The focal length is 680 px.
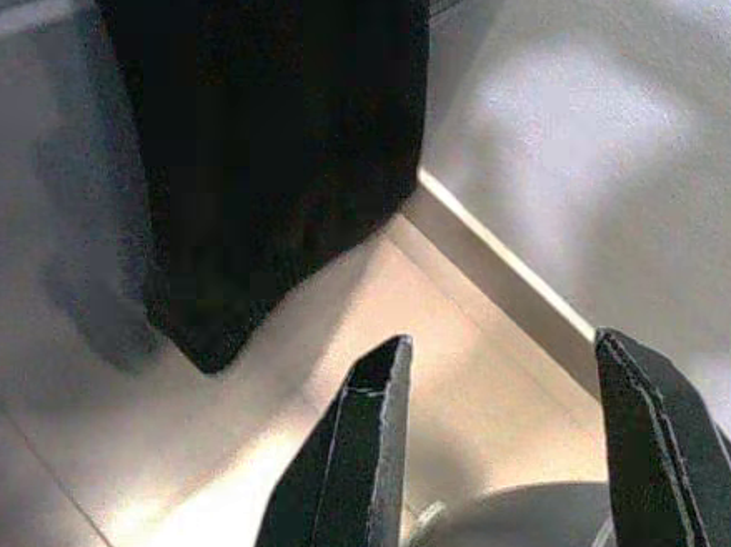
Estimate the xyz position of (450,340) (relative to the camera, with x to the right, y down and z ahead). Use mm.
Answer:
(105, 82, 824)

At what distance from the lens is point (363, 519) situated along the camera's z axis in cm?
7.2

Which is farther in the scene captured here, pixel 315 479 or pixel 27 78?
pixel 27 78

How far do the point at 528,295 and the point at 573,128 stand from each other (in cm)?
24.1

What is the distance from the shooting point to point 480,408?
0.793 m

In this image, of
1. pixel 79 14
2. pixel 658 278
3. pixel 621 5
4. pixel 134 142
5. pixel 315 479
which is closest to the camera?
pixel 315 479

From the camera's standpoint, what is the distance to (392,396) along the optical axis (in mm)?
91

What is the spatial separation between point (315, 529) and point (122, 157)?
15.4 centimetres

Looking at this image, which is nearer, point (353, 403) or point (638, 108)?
point (353, 403)

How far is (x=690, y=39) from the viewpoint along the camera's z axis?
546 mm

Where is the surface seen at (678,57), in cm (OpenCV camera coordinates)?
(27.3, -18.9, 56.1)

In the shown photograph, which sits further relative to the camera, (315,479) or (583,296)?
(583,296)

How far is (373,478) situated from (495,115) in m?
0.698

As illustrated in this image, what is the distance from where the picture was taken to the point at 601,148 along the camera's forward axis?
663 mm

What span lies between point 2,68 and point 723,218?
628mm

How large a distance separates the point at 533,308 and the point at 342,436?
0.790m

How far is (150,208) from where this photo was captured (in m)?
0.223

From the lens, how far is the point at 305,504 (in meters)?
0.076

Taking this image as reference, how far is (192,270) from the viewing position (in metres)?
0.248

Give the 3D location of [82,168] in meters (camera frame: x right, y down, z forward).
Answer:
(-0.079, -0.029, 0.190)

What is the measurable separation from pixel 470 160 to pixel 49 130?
66.1cm

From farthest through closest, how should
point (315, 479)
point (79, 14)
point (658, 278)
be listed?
point (658, 278)
point (79, 14)
point (315, 479)

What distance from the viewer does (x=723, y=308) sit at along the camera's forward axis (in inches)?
26.35
